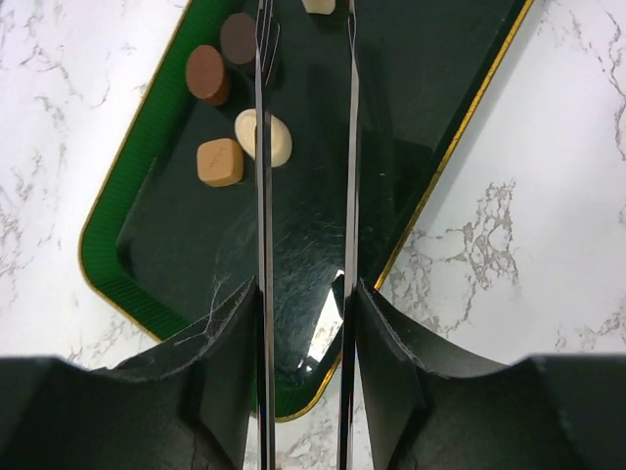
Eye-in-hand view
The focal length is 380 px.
Seen from the wrist camera, the green tray @ [416, 117] is offset from the fingertips by 0.06 m right.
Projected onto the approach axis, the distance from the fingertips to the green tray @ [416, 117] comes to 0.10 m.
